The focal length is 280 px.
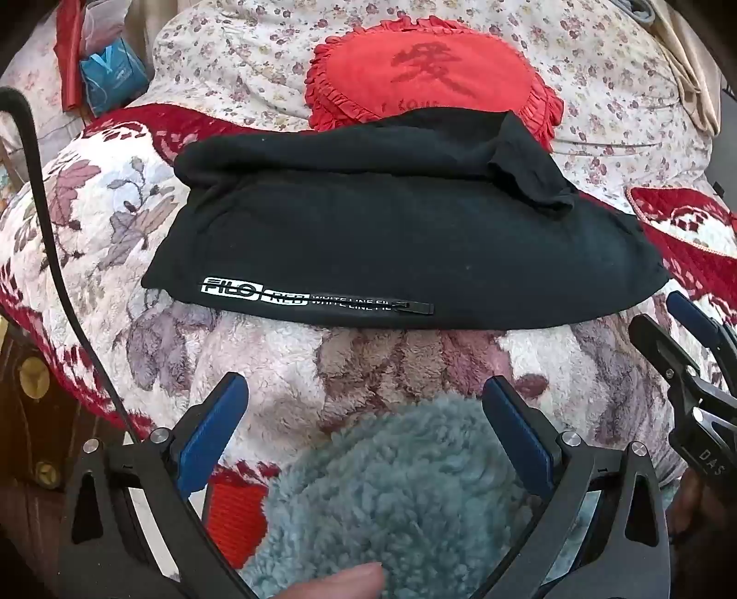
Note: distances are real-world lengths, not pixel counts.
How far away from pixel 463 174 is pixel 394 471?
0.25 metres

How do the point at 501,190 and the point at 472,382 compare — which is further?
the point at 501,190

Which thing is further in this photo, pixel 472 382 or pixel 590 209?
pixel 590 209

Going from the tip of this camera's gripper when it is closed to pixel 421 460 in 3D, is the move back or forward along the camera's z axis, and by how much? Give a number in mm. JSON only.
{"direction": "back", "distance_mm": 27}

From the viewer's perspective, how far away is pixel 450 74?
0.29 m

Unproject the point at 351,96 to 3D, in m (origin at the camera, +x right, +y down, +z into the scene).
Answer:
(-0.018, -0.280, 0.315)

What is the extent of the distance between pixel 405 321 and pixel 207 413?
0.395 ft

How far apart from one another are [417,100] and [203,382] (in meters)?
0.38

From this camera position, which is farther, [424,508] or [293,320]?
[293,320]

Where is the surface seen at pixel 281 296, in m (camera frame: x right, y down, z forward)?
(-0.053, -0.002, 0.174)

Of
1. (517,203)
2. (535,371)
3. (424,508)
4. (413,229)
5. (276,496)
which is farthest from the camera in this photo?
(517,203)

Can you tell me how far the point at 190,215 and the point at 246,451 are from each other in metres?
0.20

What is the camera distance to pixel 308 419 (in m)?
0.15

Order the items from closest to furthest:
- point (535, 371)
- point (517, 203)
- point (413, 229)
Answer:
point (535, 371) < point (413, 229) < point (517, 203)

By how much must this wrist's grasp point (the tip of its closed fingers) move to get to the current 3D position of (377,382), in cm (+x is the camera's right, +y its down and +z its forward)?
(0.8, 1.3, 3.0)

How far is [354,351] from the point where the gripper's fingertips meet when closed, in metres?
0.04

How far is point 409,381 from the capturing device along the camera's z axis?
159 millimetres

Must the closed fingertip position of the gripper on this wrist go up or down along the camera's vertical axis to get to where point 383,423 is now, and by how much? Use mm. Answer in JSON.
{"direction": "down", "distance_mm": 31}

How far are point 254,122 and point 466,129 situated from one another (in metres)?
0.38

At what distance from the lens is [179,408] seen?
0.521 feet

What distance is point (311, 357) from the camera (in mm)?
167

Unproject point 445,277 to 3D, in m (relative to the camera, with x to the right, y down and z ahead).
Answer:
(0.054, -0.015, 0.183)

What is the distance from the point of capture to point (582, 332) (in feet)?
0.55

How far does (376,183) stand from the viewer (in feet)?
0.77

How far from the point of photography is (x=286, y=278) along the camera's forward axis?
17.9 cm

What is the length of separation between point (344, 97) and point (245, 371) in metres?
0.36

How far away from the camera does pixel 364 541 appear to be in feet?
0.24
